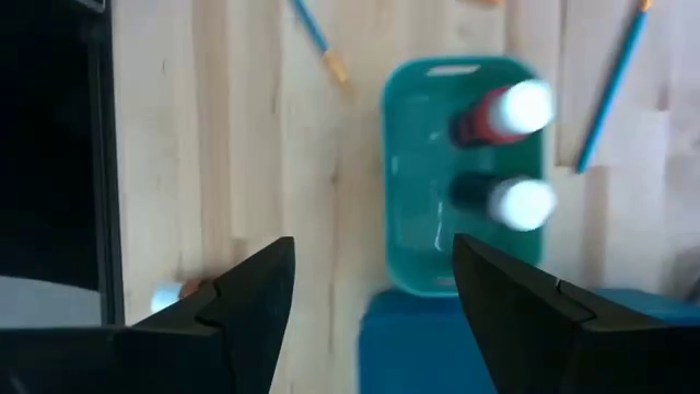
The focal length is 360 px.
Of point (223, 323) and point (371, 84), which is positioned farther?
point (371, 84)

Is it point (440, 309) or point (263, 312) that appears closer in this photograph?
point (263, 312)

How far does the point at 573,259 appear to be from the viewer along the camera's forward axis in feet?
0.954

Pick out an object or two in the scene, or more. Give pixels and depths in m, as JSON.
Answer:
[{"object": "black tube", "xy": [509, 203], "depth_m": 0.189}, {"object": "red tube", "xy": [514, 109], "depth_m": 0.185}]

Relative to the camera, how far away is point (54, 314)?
12.11 inches

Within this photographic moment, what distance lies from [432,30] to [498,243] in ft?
0.581

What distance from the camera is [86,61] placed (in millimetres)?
290

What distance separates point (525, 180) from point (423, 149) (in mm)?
104

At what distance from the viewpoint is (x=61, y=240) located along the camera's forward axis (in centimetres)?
30.2

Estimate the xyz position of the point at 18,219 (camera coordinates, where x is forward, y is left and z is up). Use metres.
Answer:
(0.303, 0.284, -0.022)

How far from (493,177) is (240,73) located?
0.685 feet

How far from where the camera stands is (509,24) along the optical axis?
279 millimetres

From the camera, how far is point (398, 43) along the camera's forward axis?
28.2 cm

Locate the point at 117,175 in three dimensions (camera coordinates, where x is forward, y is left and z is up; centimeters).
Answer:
(29.6, 19.3, 1.5)

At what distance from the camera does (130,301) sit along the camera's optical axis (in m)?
0.304

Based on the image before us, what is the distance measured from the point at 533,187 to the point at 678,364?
0.159 meters

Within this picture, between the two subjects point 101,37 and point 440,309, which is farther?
point 101,37

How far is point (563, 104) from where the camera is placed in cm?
28.2
